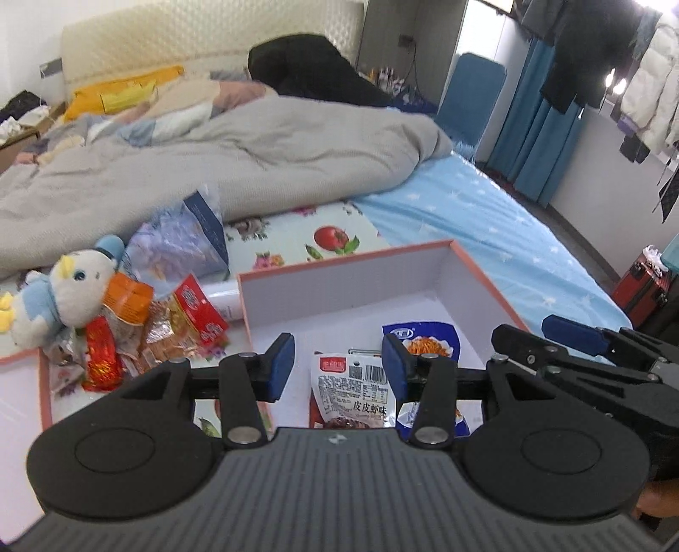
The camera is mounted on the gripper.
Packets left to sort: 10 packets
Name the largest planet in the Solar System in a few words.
Jupiter is the largest
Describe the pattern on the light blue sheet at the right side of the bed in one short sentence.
The light blue sheet has a scattered pattern of small white shapes.
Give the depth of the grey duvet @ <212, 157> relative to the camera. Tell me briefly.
About 26.9 inches from the camera.
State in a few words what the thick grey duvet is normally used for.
Keeping warm in bed
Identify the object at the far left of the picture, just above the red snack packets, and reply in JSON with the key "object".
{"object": "plush toy"}
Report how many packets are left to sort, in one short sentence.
There are 10 packets left to sort.
